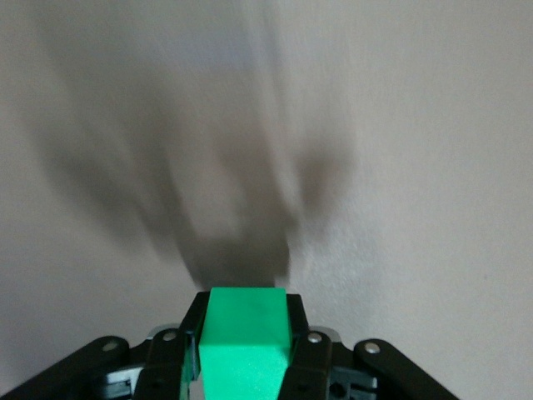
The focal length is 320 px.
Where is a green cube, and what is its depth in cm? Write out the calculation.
Pixel: (245, 342)
Edge pixels: (200, 343), (290, 343)
Size in pixels = 290 - 200 = 90 px
True size ~ 3.2 cm
Depth = focal length * true size / size in pixels = 320 * 3.2 / 90 = 11.4 cm
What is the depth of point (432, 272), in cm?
16.9
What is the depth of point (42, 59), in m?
0.134
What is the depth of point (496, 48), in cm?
12.9
